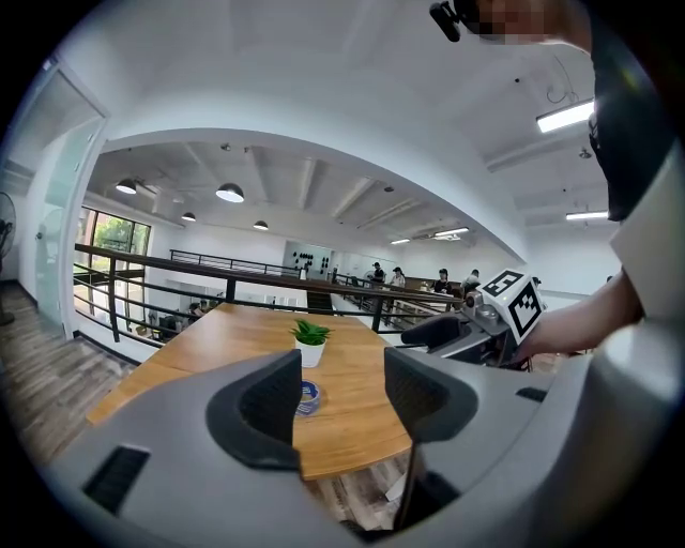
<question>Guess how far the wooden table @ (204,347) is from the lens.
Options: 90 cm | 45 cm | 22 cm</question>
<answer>45 cm</answer>
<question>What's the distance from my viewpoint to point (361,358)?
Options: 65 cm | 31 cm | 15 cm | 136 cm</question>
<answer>65 cm</answer>
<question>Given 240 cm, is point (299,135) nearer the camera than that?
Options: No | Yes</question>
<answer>Yes</answer>
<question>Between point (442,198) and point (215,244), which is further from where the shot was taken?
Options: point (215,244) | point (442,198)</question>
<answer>point (215,244)</answer>
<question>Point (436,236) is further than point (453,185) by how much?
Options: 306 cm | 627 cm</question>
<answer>306 cm</answer>
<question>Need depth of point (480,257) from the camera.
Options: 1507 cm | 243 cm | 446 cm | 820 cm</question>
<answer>446 cm</answer>
